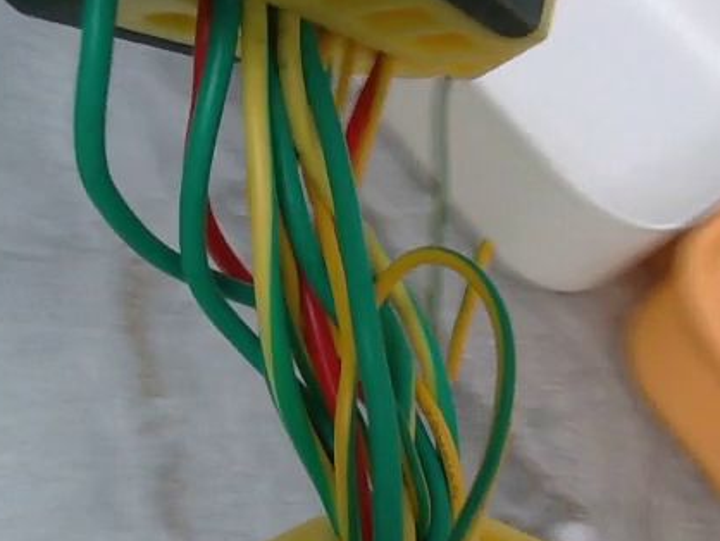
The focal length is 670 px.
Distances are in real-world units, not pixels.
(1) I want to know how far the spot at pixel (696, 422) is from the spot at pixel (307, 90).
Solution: About 29 cm.
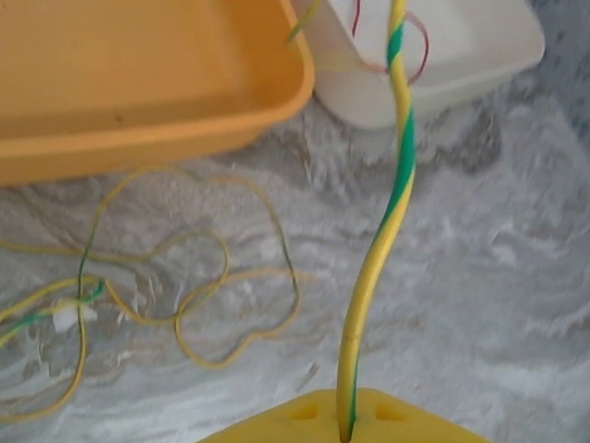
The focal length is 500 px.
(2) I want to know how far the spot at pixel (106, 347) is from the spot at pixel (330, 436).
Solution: About 24 cm.
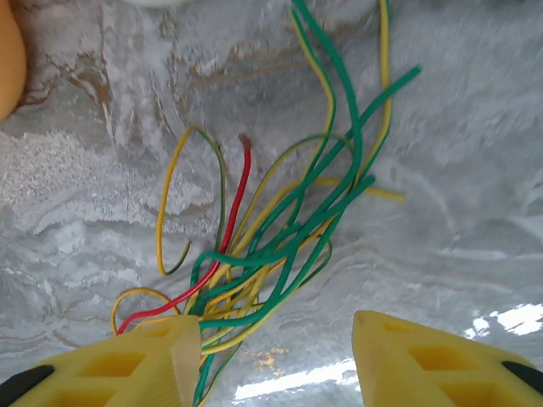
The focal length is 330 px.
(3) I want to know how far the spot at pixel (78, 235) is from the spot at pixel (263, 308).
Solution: About 12 cm.
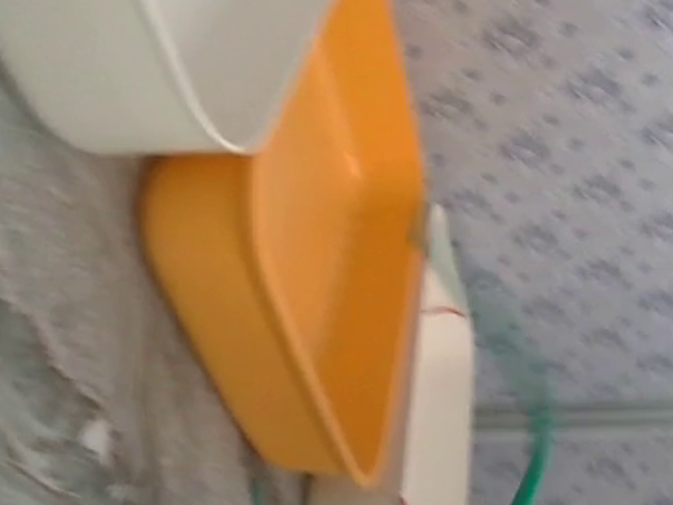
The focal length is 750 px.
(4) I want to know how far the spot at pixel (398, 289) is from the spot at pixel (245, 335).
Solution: About 25 cm.
